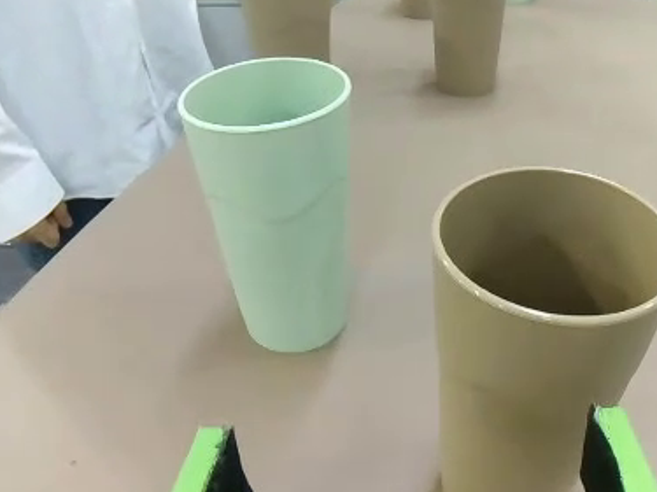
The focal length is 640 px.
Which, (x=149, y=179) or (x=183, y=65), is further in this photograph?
(x=183, y=65)

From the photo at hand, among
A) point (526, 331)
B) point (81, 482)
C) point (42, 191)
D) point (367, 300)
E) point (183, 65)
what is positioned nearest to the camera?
point (526, 331)

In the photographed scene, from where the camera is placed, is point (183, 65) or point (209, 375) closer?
point (209, 375)

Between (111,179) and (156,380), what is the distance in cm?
40.8

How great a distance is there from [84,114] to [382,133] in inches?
13.12

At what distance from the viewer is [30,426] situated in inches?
13.80

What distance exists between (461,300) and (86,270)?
0.36 meters

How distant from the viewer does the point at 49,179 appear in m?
0.65

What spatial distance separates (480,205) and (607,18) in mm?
812

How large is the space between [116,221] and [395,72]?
38.0 cm

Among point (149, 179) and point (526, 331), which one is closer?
point (526, 331)

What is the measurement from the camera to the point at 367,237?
1.564 feet

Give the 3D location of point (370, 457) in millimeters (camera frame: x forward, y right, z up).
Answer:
(325, 22, -113)

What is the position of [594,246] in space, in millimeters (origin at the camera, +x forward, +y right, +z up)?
(242, 107, 0)

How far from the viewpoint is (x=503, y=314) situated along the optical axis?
0.18 m

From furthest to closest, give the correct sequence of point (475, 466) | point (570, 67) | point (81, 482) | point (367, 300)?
point (570, 67) → point (367, 300) → point (81, 482) → point (475, 466)

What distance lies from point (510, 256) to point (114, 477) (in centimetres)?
23.8

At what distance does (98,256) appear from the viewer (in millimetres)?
482

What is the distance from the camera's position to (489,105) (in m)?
0.64

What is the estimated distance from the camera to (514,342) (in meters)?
0.19

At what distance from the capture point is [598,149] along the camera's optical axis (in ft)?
1.85

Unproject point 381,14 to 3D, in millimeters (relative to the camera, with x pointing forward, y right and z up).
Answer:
(911, 78, 347)

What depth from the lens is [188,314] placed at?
42.3 cm
